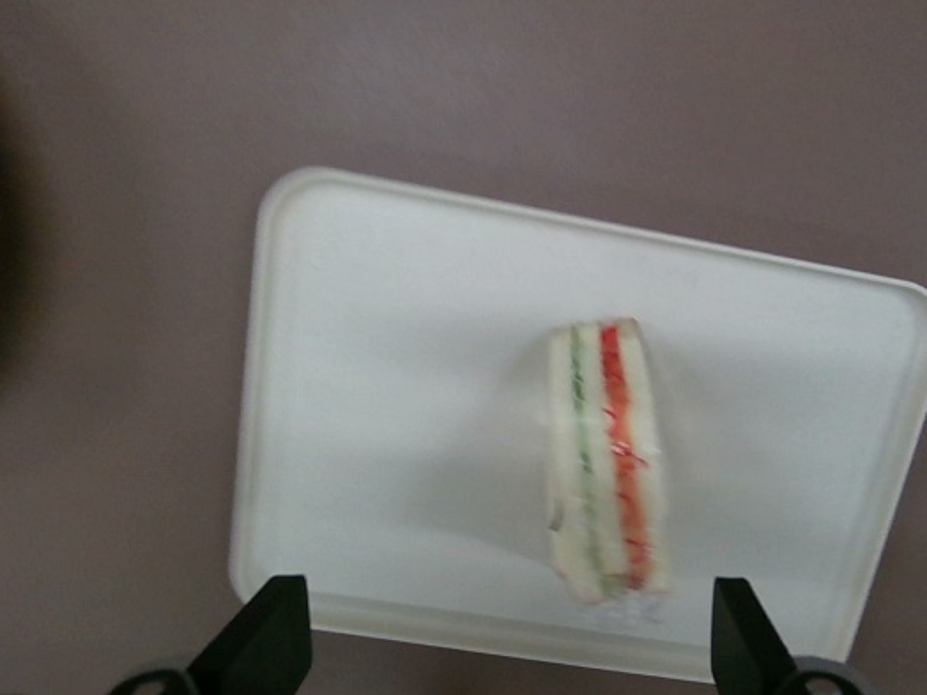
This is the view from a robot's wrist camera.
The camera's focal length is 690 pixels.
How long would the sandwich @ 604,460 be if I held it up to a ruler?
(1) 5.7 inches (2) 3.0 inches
1

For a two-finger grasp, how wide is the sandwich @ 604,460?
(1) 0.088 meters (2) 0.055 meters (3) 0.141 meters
2

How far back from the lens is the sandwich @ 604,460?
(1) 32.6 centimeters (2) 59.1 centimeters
1

